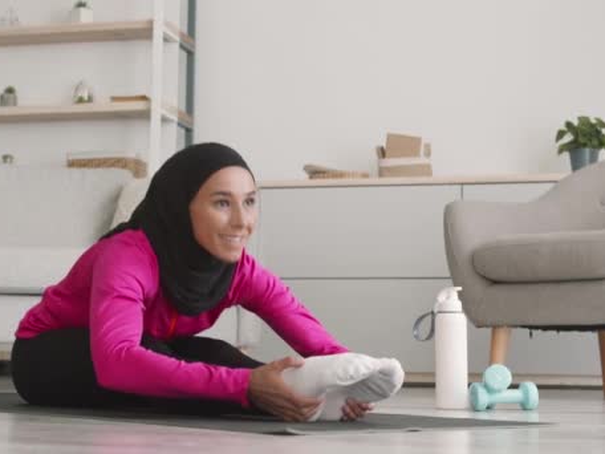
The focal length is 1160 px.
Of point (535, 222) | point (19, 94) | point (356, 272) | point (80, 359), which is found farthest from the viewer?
point (19, 94)

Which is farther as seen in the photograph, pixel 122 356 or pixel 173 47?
pixel 173 47

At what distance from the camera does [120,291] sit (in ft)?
6.77

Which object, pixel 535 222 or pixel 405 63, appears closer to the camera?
pixel 535 222

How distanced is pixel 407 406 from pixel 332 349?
718 mm

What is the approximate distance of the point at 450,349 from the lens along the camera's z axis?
2.84 m

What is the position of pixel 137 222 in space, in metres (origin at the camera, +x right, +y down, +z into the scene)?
(-0.32, -0.01, 2.26)

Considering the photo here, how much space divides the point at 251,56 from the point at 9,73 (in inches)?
49.7

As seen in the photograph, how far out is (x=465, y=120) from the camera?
213 inches

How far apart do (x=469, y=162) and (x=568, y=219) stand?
4.18 ft

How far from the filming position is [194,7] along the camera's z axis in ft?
18.8

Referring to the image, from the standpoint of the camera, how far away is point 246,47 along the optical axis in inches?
224

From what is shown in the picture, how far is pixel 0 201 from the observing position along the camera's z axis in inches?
183

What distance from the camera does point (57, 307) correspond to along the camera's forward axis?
2.42 meters

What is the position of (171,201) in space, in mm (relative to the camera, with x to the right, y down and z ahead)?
(-245, -48, 2167)

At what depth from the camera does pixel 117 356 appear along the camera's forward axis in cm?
202

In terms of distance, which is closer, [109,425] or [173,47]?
[109,425]

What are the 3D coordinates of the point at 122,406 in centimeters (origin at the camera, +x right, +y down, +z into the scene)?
(-37, 37, 235)

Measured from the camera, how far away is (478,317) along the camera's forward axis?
12.5 ft

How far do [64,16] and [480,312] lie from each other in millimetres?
3036

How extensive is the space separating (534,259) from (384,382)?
1.82 metres

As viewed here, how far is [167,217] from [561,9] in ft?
11.9

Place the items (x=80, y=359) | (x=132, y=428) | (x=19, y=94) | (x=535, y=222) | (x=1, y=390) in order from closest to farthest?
(x=132, y=428), (x=80, y=359), (x=1, y=390), (x=535, y=222), (x=19, y=94)
